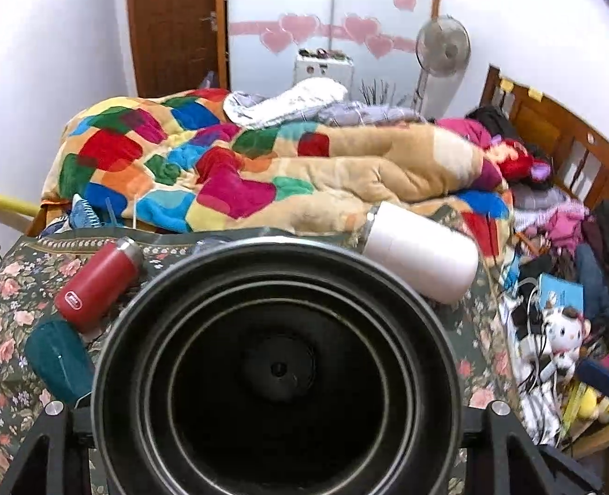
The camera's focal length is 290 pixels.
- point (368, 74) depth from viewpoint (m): 1.84
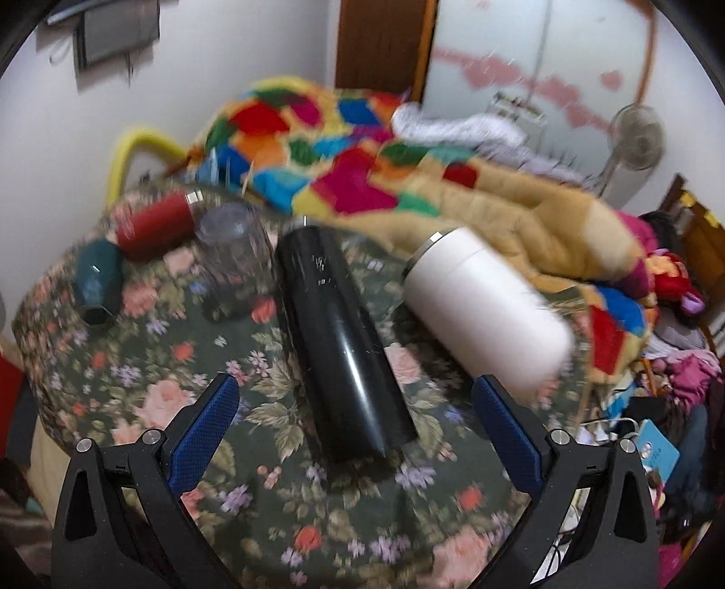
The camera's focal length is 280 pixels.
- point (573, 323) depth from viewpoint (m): 0.31
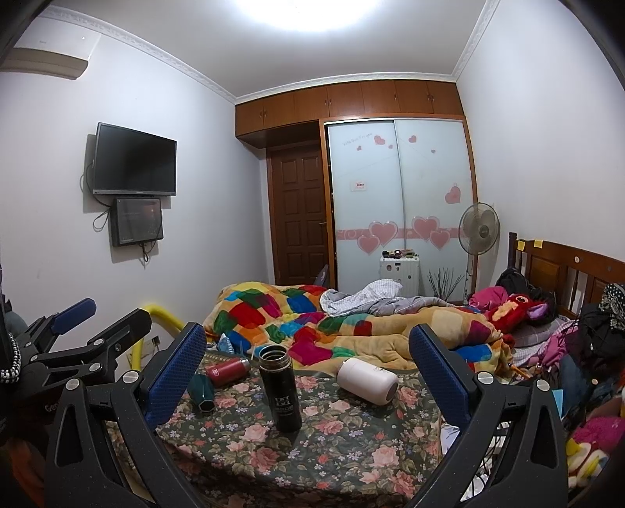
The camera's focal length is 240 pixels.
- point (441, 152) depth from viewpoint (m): 1.99
